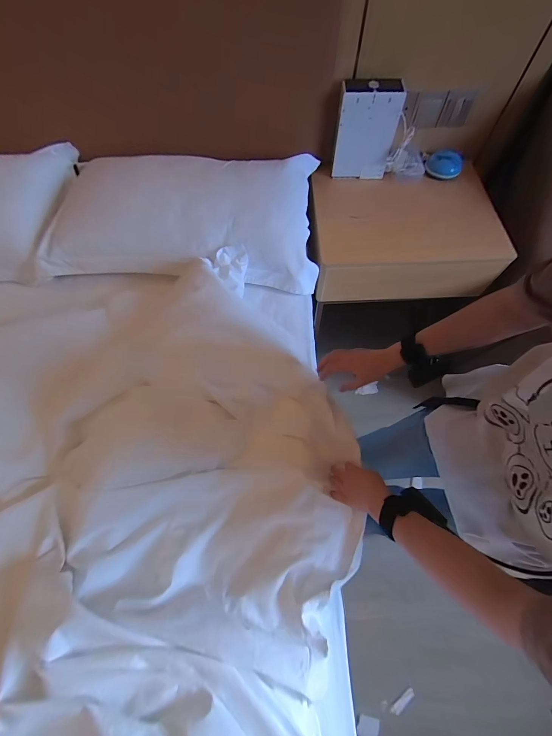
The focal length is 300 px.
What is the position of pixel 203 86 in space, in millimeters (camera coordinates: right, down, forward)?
(-221, -860, 906)

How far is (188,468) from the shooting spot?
54.8 cm

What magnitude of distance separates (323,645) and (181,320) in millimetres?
604

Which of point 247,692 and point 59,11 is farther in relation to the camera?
point 59,11

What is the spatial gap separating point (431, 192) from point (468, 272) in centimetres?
29.7

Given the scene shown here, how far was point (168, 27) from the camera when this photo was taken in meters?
0.71

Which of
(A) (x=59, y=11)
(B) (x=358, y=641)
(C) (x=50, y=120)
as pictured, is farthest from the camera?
(C) (x=50, y=120)

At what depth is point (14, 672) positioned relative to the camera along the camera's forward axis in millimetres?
388

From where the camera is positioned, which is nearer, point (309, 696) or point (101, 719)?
point (101, 719)

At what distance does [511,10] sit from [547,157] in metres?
0.39

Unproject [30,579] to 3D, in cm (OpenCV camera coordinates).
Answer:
(-38.3, 32.9, 46.2)

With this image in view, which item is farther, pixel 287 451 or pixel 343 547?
pixel 287 451

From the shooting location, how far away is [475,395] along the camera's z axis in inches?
18.60

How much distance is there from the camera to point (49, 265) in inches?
31.56

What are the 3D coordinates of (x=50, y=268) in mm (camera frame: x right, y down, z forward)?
(-613, -270, 807)

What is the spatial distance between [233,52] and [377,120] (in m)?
0.43

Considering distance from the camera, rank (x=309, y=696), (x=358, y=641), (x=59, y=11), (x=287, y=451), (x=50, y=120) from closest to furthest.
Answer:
1. (x=309, y=696)
2. (x=287, y=451)
3. (x=59, y=11)
4. (x=358, y=641)
5. (x=50, y=120)

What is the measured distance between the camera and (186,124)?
3.534 ft

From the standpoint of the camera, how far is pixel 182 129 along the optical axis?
1104mm

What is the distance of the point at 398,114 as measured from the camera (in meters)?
0.83

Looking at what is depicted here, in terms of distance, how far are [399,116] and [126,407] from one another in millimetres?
1041

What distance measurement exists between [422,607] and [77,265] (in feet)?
5.15

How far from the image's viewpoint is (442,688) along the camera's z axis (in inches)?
37.27
